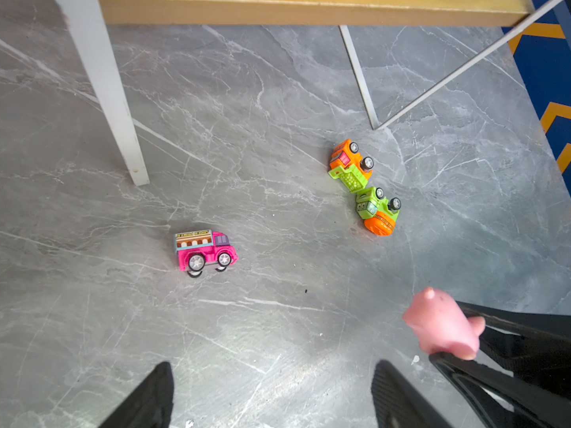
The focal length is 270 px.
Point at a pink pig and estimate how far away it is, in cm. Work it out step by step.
Location: (446, 332)
Endpoints: (427, 353), (458, 306)
Span in the image = √((458 - 427)² + (353 - 306)²) = 56 px
Actual span ≈ 3.3 cm
Distance = focal length × actual span / span in the image = 270 × 3.3 / 56 = 15.9 cm
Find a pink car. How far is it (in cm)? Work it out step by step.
Location: (204, 247)
Endpoints: (178, 257), (231, 245)
Span in the image = √((231 - 178)² + (257 - 245)²) = 54 px
Actual span ≈ 4.3 cm
Distance = focal length × actual span / span in the image = 270 × 4.3 / 54 = 21.5 cm
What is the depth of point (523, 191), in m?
0.437
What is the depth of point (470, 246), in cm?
36.9
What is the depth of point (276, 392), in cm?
24.3
